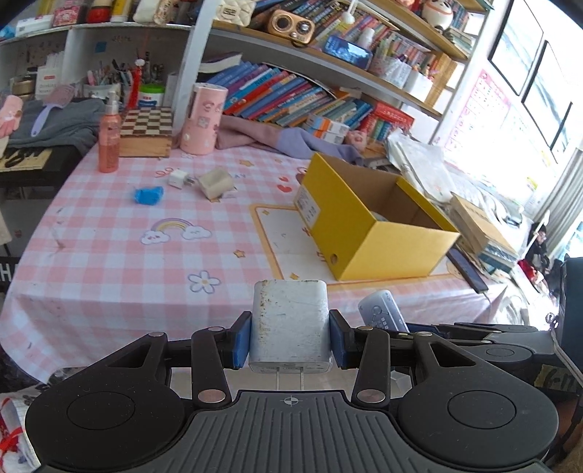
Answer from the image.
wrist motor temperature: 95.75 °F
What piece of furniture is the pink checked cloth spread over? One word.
Table

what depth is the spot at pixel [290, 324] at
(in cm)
Close to 13.1 centimeters.

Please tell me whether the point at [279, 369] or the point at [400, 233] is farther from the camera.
The point at [400, 233] lies farther out.

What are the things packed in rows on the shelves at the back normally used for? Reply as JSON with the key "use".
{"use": "reading"}

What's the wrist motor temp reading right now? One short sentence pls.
The wrist motor temperature is 95.75 °F.

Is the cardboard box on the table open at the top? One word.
Yes

